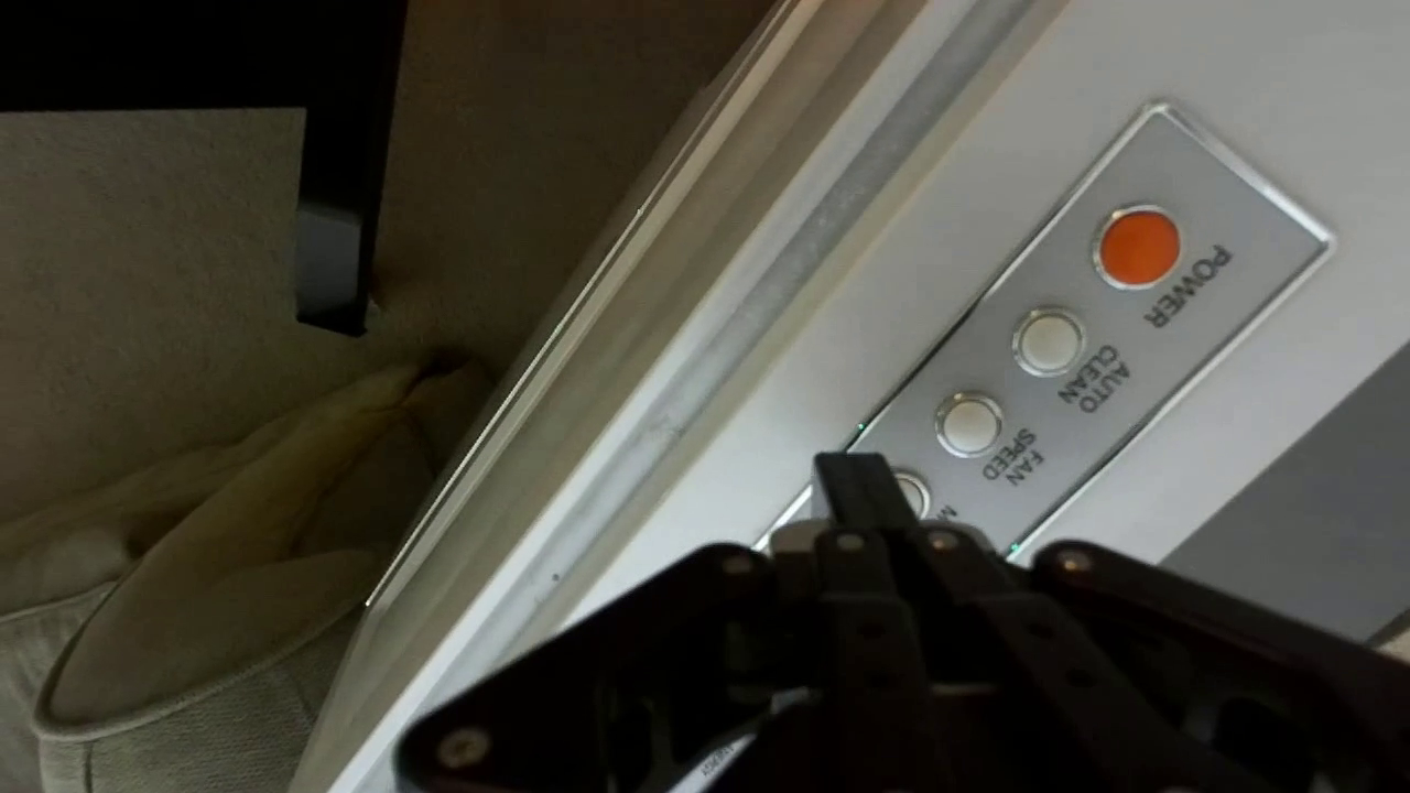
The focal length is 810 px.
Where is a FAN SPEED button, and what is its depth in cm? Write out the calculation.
Location: (969, 424)
Edges: (935, 425), (1002, 425)
Span in pixels = 1002 − 935 = 67 px
Actual span ≈ 1.5 cm
Depth = focal length × actual span / span in pixels = 810 × 1.5 / 67 = 18.1 cm
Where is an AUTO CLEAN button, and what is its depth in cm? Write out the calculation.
Location: (1050, 340)
Edges: (1011, 346), (1084, 338)
Span in pixels = √((1084 − 1011)² + (346 − 338)²) = 73 px
Actual span ≈ 1.6 cm
Depth = focal length × actual span / span in pixels = 810 × 1.6 / 73 = 17.8 cm
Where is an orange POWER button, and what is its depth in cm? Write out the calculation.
Location: (1140, 248)
Edges: (1094, 247), (1181, 247)
Span in pixels = 1181 − 1094 = 87 px
Actual span ≈ 1.7 cm
Depth = focal length × actual span / span in pixels = 810 × 1.7 / 87 = 15.8 cm
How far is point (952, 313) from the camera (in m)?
0.184
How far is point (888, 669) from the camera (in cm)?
9.1
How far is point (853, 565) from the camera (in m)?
0.121
